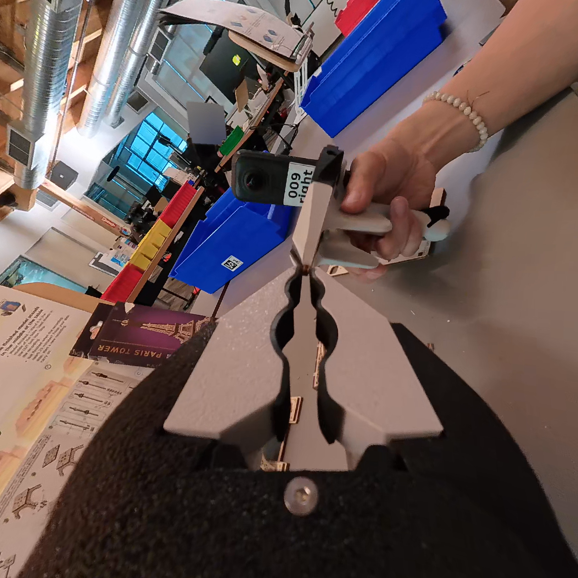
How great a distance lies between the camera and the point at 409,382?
7.3cm

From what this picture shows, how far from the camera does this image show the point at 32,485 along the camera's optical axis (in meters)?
0.317

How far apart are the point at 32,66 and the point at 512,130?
526.3 centimetres

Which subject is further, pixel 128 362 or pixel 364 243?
pixel 128 362

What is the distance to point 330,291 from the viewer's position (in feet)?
0.370

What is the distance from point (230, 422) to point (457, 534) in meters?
0.047

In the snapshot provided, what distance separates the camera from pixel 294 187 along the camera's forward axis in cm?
28.4

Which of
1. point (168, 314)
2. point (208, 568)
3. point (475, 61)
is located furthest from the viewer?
point (168, 314)

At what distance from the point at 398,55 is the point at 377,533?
0.724 m

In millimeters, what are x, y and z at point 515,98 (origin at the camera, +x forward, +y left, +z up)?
(248, -200, 167)

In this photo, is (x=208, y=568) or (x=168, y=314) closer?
(x=208, y=568)

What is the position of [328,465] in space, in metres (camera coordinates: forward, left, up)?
(0.219, -0.031, -0.141)

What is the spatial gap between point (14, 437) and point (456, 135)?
58.8 cm

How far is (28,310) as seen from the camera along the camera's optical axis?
1.459 feet

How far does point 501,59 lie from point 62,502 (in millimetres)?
381

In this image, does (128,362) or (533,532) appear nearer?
(533,532)

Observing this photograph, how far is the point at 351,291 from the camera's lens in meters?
0.317

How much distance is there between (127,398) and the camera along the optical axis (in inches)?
2.87

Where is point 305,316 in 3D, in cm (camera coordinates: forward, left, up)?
(35.6, -2.1, -3.7)

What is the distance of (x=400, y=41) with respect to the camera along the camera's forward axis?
21.00 inches

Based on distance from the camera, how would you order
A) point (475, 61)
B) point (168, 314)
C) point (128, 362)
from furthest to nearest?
point (168, 314), point (128, 362), point (475, 61)

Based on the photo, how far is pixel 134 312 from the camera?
44.8 centimetres

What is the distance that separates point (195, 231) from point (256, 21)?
2.692 feet
